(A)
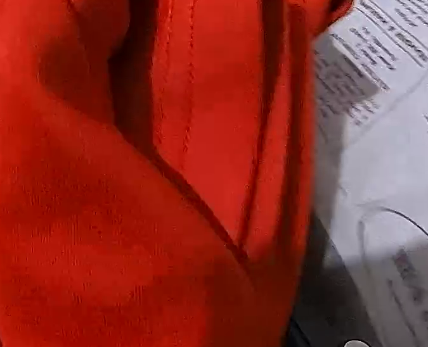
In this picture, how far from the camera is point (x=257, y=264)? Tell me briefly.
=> 0.082 m, roughly.
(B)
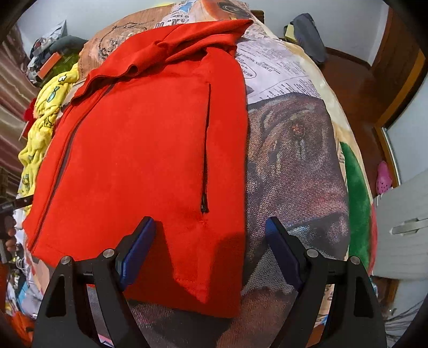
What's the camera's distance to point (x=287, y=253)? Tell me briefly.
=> Roughly 0.072 m from the viewpoint.
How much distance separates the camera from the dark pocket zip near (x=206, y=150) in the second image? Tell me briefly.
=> Roughly 0.128 m.
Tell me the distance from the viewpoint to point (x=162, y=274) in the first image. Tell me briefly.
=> Around 0.067 m.
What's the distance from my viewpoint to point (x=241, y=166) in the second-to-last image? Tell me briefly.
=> The depth is 0.080 m.
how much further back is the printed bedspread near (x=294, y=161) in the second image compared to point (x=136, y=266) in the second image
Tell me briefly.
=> Around 0.050 m, I think.
